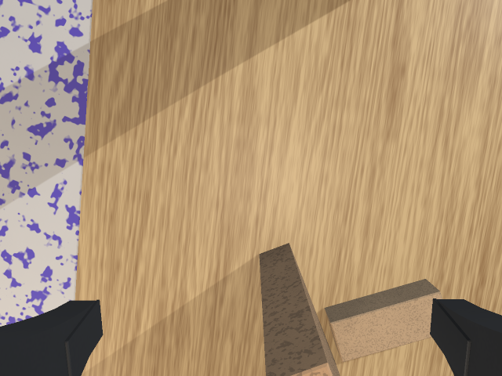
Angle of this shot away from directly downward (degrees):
8
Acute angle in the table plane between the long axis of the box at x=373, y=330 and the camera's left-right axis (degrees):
17
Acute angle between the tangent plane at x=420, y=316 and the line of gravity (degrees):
90
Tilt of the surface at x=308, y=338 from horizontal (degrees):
90
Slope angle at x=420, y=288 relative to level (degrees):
90
